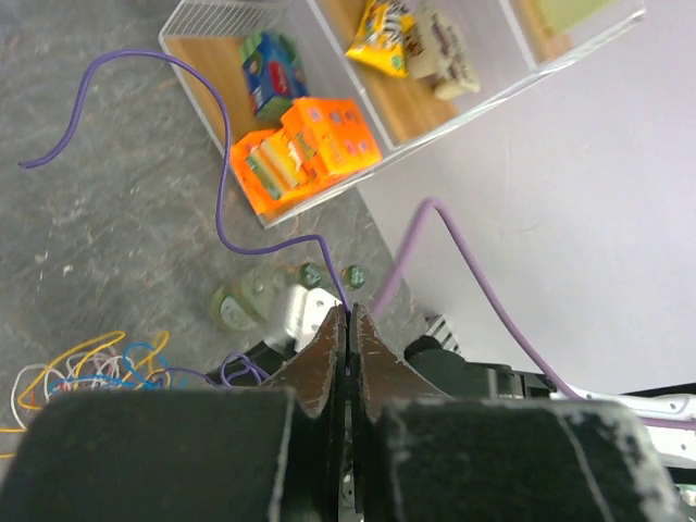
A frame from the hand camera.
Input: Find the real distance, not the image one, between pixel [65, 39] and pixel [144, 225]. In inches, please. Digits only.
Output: 9.3
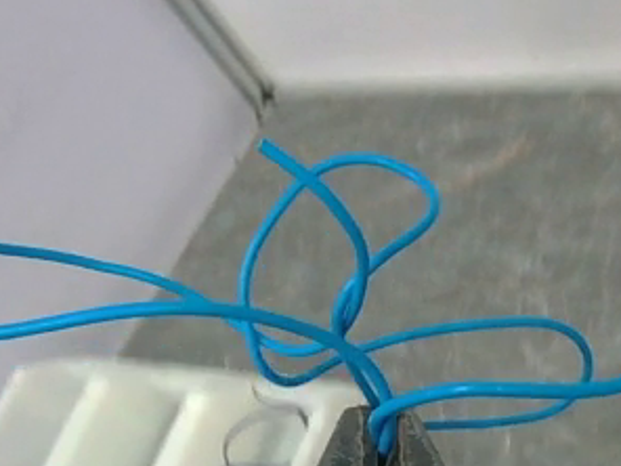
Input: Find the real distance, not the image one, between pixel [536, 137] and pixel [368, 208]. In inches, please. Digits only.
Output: 6.5
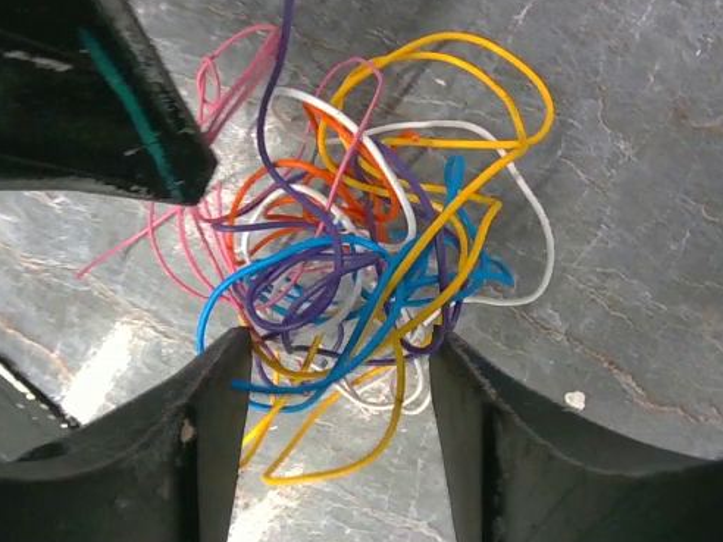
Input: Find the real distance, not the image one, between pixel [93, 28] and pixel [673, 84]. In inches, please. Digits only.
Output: 5.9
